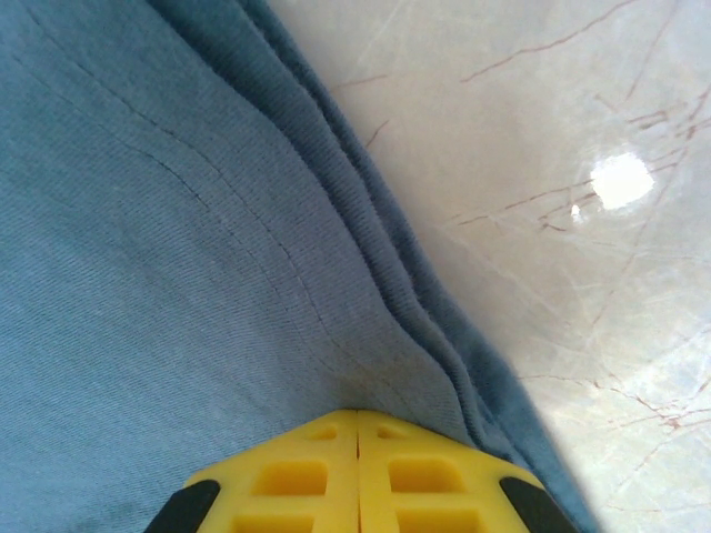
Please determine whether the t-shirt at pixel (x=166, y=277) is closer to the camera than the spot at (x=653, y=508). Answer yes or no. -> Yes.
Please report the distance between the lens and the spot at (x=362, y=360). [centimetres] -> ~7.4 centimetres.
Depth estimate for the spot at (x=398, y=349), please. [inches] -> ~2.8 inches.
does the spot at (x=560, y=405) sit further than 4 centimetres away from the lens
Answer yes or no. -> Yes.
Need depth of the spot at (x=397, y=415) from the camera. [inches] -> ~3.1 inches.
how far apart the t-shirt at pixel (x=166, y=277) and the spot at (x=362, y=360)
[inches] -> ~1.4 inches.
